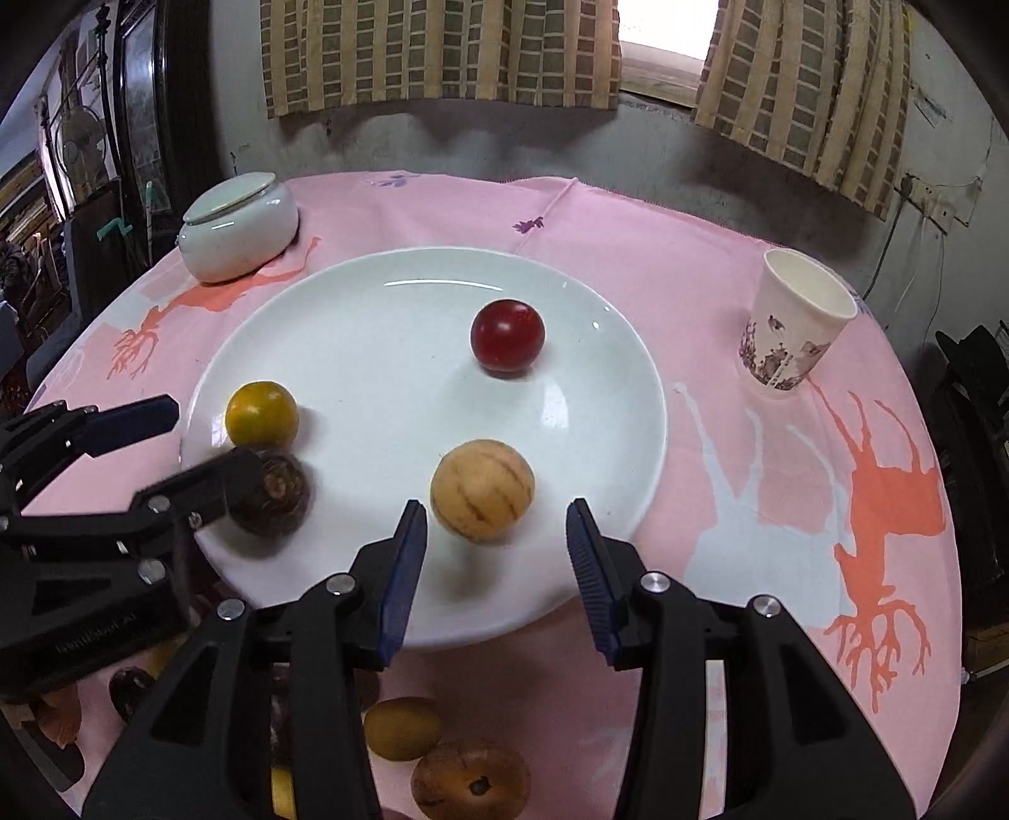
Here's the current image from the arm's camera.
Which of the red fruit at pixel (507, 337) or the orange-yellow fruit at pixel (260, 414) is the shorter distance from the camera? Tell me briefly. Looks like the orange-yellow fruit.
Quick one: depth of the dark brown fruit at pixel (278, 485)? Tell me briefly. I'd estimate 14.5cm.
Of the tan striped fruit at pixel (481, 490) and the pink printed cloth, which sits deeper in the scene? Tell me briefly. The farther one is the pink printed cloth.
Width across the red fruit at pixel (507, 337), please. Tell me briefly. I'd say 4.0cm.
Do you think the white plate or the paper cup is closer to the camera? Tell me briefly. Pretty sure it's the paper cup.
